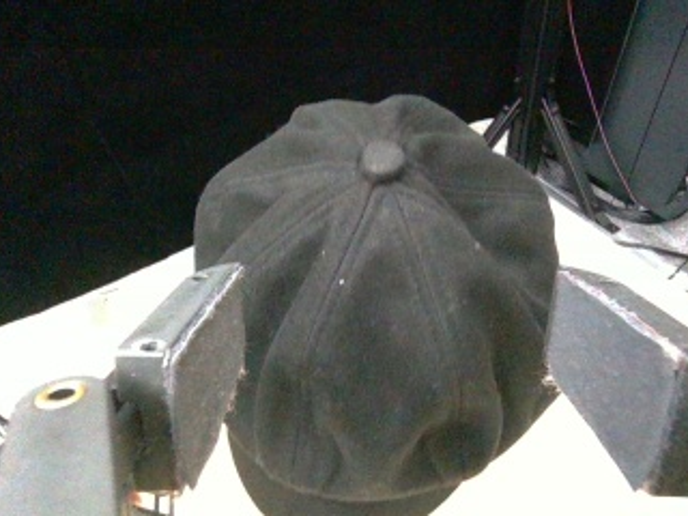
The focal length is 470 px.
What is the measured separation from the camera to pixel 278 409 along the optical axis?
20.9 centimetres

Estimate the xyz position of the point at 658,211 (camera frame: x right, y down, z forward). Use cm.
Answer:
(88.4, -13.0, 129.2)

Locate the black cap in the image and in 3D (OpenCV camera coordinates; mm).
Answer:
[379, 291], at (14, 13, 184)

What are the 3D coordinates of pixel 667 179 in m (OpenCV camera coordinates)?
(0.865, -0.210, 1.230)

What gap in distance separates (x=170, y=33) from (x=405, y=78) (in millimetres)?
609

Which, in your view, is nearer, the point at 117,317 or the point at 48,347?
the point at 117,317

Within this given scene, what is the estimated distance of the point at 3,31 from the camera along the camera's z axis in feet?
2.715

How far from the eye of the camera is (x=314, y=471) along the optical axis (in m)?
0.218

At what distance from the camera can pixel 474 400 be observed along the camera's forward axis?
19.5 centimetres

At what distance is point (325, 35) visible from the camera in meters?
1.091

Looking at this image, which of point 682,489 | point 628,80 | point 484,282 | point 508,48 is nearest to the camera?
point 682,489

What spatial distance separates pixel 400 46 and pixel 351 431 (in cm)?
118.2

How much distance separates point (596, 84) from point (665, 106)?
0.190 metres

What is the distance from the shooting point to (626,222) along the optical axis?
137.1cm

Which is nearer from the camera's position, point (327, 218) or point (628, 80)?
point (327, 218)

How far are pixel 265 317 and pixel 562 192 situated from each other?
1487mm

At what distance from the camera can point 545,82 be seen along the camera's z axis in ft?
4.336

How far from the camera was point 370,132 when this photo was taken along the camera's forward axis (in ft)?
0.681
